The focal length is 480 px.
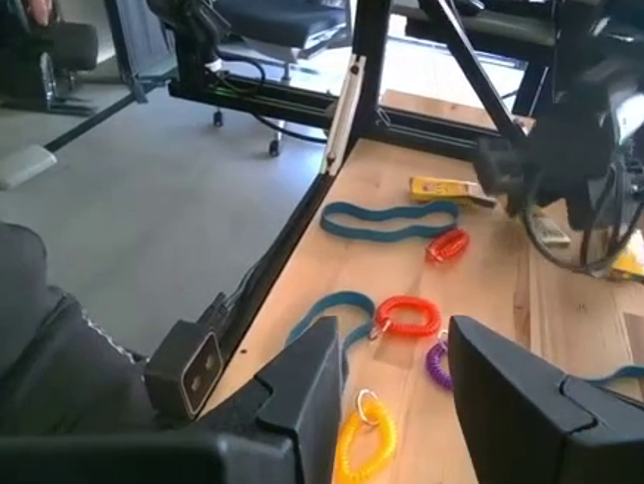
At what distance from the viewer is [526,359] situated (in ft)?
0.259

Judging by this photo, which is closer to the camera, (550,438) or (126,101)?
(550,438)

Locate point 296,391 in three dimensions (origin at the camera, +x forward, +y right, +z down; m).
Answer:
(0.069, -0.003, 0.022)

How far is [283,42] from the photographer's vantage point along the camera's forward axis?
2.030 meters

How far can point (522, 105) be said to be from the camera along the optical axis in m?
1.042

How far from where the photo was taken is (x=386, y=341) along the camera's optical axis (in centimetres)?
38.5

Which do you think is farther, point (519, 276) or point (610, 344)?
point (519, 276)

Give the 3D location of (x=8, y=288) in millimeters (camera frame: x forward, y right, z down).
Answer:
(548, -345, 51)

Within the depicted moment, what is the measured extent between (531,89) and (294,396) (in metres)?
1.105

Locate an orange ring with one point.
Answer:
(408, 316)

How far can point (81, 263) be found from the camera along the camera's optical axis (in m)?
1.575

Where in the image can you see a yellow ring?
(367,437)

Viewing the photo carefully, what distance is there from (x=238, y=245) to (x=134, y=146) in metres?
0.848

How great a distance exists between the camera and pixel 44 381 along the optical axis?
0.529m

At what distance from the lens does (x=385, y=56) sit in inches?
22.90

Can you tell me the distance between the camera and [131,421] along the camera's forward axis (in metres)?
0.518

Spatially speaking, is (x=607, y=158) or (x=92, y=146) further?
(x=92, y=146)

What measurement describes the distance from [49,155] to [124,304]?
31.92 inches

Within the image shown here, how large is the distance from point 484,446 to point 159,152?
2213 millimetres
